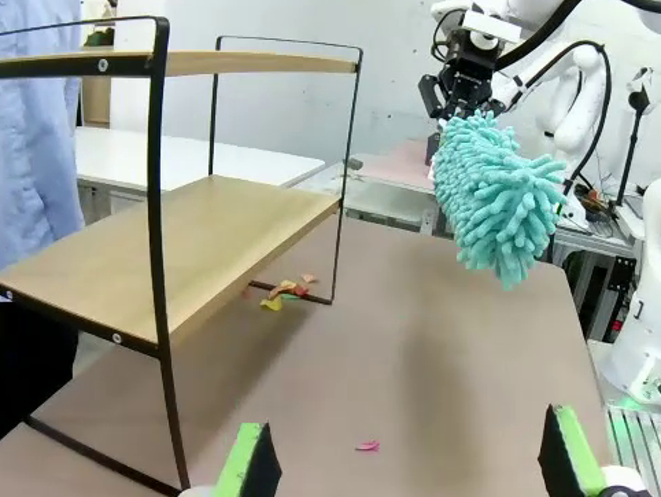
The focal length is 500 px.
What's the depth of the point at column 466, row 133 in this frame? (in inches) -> Somewhere near 18.9in.
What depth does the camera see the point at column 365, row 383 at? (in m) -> Roughly 0.556m from the viewpoint.
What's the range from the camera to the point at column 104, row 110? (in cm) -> Looks like 213.1cm.
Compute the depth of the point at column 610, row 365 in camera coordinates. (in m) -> 0.819m, roughly.
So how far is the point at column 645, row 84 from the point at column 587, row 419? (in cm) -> roughly 206.9cm
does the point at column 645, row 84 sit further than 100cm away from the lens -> Yes.
